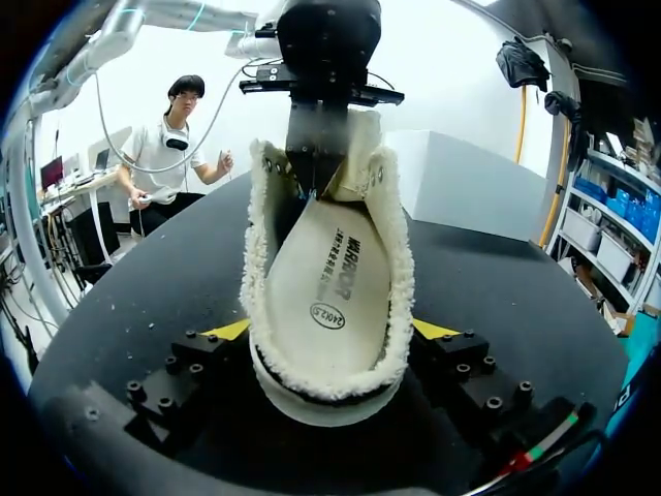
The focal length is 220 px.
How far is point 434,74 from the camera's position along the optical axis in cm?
101.3

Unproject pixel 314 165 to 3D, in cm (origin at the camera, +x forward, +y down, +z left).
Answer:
(15.1, -5.9, 1.3)

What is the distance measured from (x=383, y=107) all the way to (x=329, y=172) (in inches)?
53.71

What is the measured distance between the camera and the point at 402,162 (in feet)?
1.267

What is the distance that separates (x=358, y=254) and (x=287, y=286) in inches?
1.95

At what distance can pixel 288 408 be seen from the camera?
0.067m

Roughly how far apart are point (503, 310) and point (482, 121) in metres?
1.672

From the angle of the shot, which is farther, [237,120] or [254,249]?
[237,120]

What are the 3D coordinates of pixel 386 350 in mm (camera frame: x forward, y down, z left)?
(71, 38, -20)

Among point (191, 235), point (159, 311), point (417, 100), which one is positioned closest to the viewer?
point (159, 311)

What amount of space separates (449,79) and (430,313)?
5.471 feet

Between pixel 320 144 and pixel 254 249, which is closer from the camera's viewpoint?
pixel 254 249

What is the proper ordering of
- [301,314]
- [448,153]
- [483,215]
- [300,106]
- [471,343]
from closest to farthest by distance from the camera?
[471,343]
[301,314]
[300,106]
[448,153]
[483,215]

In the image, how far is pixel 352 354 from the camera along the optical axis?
3.16 inches

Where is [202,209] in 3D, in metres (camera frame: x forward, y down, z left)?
(0.293, -0.058, 0.200)

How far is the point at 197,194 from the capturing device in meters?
1.069

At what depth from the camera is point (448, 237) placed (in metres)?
0.279

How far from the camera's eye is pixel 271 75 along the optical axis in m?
0.126

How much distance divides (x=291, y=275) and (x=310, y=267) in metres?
0.012

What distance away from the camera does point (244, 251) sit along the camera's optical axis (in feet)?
0.656

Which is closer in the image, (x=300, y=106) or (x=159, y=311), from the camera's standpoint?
(x=159, y=311)

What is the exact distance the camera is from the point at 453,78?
0.998 meters

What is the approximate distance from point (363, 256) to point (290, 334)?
0.213 feet
